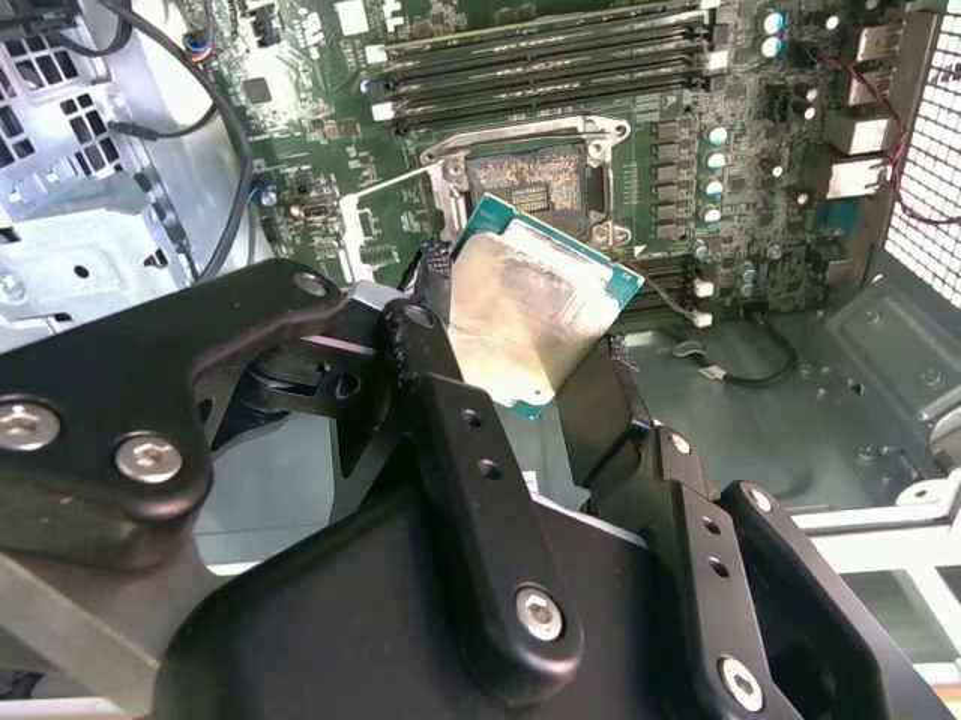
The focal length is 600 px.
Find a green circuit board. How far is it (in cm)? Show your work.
Pixel: (358, 93)
Edge pixels: (257, 159), (816, 159)
Span in the image = 816 - 257 = 559 px
Real span ≈ 27.7 cm
Distance from the camera = focal length × real span / span in the image = 600 × 27.7 / 559 = 29.7 cm
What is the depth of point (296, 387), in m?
0.10
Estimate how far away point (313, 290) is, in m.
0.10
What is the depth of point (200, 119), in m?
0.29
